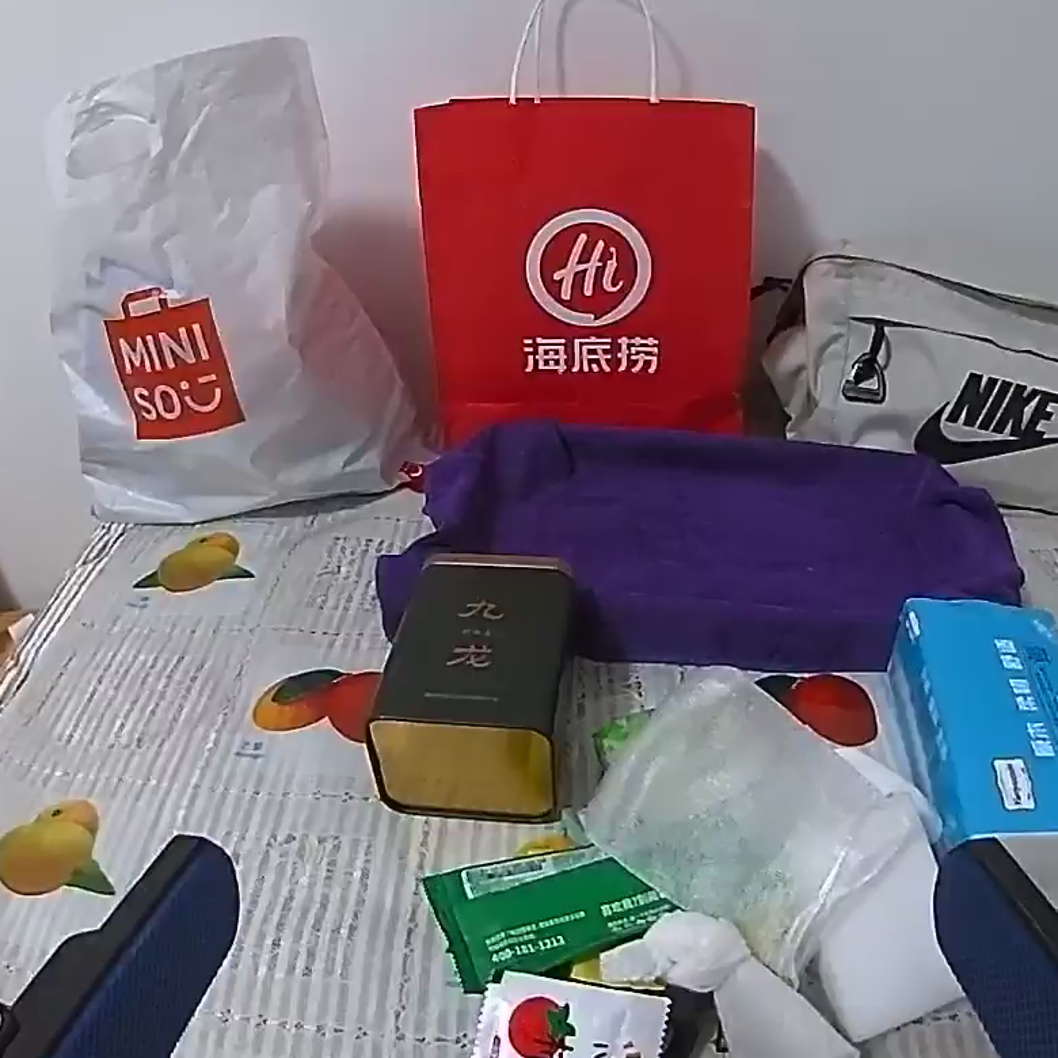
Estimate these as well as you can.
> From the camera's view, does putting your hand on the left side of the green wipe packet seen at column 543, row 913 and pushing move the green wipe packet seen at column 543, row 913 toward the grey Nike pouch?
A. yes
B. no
A
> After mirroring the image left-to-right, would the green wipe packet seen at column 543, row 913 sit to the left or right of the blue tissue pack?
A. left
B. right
B
